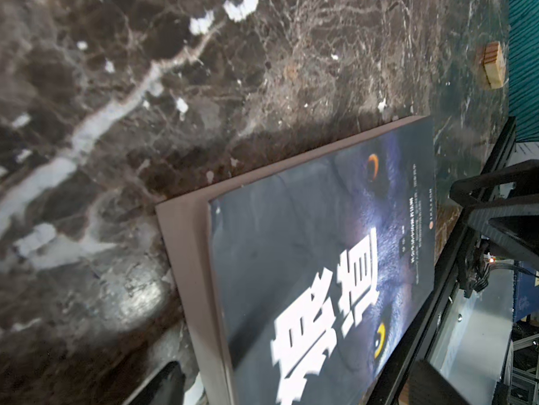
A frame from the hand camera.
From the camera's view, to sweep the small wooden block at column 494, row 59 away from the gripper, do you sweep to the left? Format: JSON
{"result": "no"}
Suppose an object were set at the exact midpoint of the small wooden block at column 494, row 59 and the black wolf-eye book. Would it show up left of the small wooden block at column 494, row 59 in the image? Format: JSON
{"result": "yes"}
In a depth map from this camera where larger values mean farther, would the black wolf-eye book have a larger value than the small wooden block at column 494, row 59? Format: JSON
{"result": "no"}
